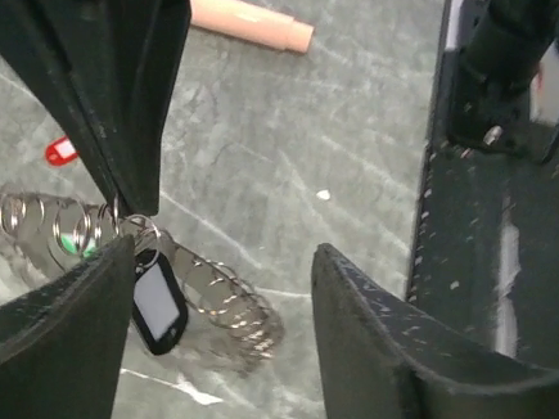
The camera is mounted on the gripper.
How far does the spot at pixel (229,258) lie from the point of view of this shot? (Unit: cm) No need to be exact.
Approx. 41 cm

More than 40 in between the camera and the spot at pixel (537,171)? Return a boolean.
False

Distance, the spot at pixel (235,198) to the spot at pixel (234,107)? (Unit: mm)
Approx. 94 mm

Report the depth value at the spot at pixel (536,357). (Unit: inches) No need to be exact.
Approx. 15 in

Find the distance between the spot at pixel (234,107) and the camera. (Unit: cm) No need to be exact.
Approx. 48 cm

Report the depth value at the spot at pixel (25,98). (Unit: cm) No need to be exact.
Approx. 47 cm

